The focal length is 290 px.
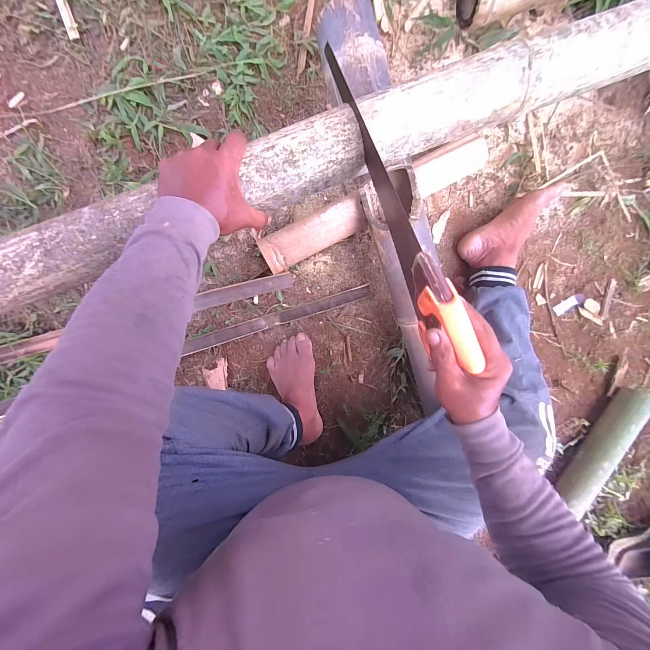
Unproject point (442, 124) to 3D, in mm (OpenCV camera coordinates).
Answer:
(157, -268, 384)

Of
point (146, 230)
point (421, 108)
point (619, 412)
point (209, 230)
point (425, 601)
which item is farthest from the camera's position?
point (619, 412)

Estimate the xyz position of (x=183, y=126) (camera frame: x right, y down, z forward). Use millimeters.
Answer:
(-269, -379, 548)

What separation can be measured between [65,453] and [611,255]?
1.002 m

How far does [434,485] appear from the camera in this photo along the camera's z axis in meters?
0.426

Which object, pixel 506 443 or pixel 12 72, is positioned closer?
pixel 506 443

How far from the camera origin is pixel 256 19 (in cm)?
55.5

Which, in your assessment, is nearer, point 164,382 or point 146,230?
point 164,382

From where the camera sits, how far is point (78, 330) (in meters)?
0.213

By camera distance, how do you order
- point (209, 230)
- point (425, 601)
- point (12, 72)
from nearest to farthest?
point (425, 601) < point (209, 230) < point (12, 72)

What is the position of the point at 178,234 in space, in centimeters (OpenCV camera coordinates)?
(-15.0, -9.3, 29.4)

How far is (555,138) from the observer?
64.6cm

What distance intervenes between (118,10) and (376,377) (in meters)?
0.864

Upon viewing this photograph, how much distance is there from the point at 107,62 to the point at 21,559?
772 mm

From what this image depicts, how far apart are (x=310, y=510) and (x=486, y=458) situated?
199mm

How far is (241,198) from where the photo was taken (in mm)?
361

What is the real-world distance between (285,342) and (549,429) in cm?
48.7

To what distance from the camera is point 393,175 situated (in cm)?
48.5

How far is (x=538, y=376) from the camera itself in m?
0.501

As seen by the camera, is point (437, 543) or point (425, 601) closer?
point (425, 601)

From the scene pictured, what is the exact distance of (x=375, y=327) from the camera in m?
0.631

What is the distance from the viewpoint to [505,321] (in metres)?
0.532

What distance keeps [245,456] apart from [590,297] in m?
0.822
